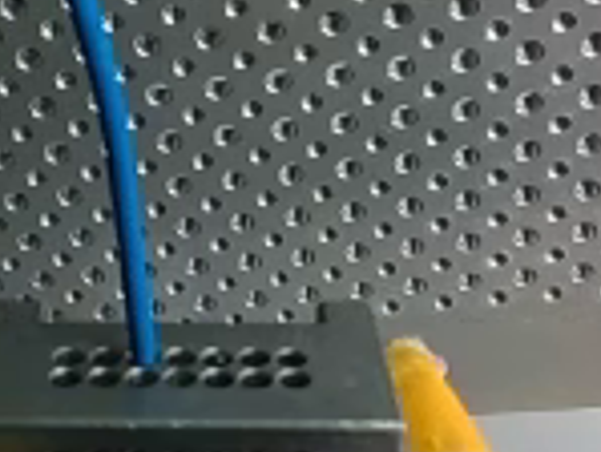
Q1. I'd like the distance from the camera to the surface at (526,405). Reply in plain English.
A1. Looks like 512 millimetres.

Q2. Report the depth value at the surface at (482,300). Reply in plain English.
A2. The camera is 473 millimetres from the surface at (482,300).

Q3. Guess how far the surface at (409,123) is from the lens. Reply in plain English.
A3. I'd estimate 416 millimetres.

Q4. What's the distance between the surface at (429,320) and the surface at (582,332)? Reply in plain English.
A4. It comes to 59 millimetres.

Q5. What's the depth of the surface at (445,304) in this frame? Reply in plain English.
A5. The surface at (445,304) sits about 475 millimetres away.

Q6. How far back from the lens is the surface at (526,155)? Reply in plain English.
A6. The surface at (526,155) sits about 428 millimetres away.

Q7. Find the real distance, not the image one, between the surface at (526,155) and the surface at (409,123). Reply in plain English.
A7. It's about 44 millimetres.

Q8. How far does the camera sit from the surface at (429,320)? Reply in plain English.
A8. Maybe 479 millimetres.

